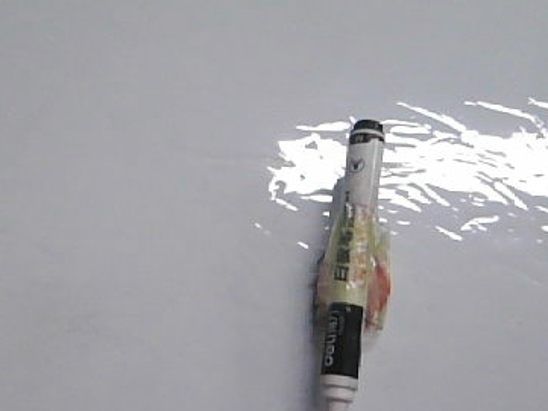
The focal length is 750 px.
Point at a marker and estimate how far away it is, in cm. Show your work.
Position in the image: (348, 273)
Opposite edges: (325, 286), (368, 290)
Size in pixels = sqrt((368 - 325)^2 + (290 - 286)^2) = 43 px
True size: about 1.6 cm
Depth = focal length * true size / size in pixels = 750 * 1.6 / 43 = 27.9 cm
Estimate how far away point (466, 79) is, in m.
0.337
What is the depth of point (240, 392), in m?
0.286
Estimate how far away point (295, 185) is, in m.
0.315
